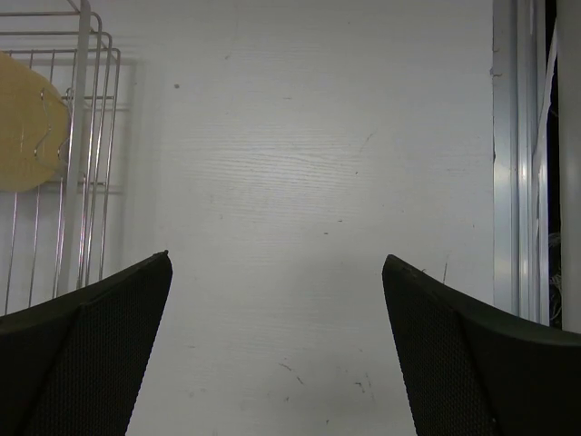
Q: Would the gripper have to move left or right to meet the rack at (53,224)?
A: left
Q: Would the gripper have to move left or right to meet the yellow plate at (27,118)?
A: left
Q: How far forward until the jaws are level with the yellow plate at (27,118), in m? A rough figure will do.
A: 0.23 metres
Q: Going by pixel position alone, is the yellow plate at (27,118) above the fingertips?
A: yes
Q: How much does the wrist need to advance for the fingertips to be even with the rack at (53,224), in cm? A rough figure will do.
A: 20 centimetres
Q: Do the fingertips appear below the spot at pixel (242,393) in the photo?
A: no
